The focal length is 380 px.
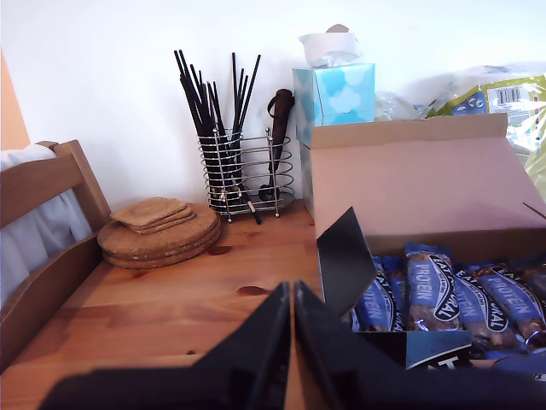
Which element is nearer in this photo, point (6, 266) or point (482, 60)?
point (6, 266)

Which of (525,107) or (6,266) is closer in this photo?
(6,266)

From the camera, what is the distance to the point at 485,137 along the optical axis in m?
0.438

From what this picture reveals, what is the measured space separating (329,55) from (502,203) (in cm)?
32.2

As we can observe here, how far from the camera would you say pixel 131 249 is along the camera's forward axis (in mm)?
532

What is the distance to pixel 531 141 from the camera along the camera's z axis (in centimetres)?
56.9

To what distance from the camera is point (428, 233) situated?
0.371 metres

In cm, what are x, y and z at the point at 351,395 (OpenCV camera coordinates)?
(1.1, 2.8, 5.9)

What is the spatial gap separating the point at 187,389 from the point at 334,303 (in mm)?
229

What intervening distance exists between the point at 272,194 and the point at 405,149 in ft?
1.062

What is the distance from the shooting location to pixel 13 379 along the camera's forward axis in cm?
35.6

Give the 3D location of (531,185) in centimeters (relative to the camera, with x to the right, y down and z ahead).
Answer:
(25.3, -2.4, 38.8)

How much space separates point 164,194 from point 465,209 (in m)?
0.539

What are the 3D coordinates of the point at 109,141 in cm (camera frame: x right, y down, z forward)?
(-30.3, -12.2, 69.3)

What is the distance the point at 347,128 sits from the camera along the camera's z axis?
459 mm

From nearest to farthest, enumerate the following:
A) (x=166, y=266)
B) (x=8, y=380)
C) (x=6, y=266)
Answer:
(x=8, y=380) < (x=6, y=266) < (x=166, y=266)

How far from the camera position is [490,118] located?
1.460 ft

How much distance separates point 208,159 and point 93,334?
0.337 metres

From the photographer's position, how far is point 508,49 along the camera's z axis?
623 mm

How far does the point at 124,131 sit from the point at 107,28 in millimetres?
166

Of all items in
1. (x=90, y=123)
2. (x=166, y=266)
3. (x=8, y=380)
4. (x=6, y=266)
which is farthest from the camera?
(x=90, y=123)

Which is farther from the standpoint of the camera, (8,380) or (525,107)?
(525,107)

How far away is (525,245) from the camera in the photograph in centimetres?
37.7
